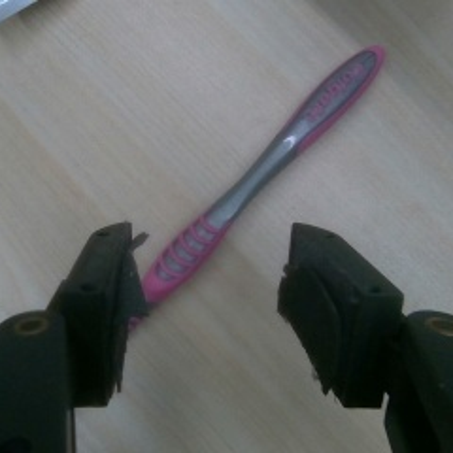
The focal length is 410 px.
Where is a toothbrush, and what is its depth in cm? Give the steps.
Location: (189, 250)
Edge pixels: (146, 296), (379, 47)
Apparent size = sqrt((379 - 146)^2 + (296 - 47)^2) = 341 px
Actual size: about 11.8 cm
Distance = focal length * actual size / apparent size = 410 * 11.8 / 341 = 14.2 cm
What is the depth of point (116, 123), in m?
0.152
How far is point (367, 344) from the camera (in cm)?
7.3
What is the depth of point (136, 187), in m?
0.151
